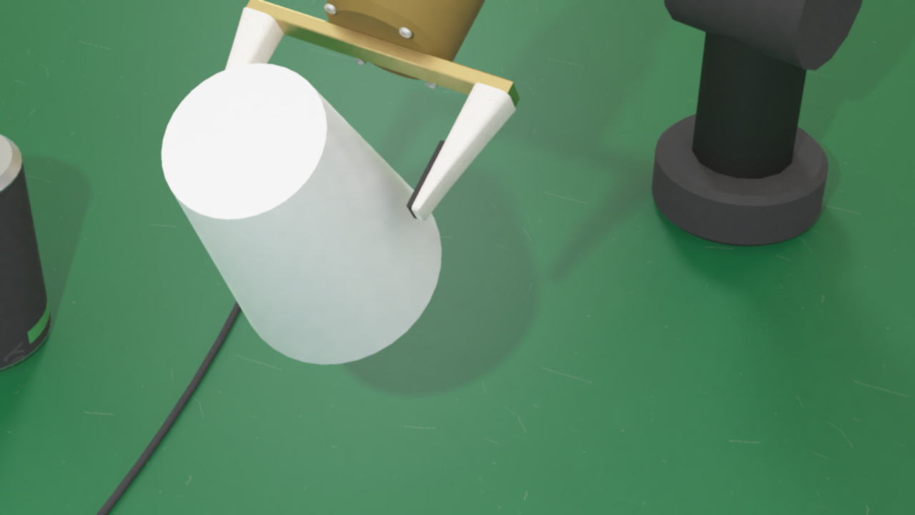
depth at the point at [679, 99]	105 cm
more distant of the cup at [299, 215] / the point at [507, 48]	The point at [507, 48]
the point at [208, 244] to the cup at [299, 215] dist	5 cm
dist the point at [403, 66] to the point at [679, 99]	45 cm
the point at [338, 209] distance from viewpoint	58 cm
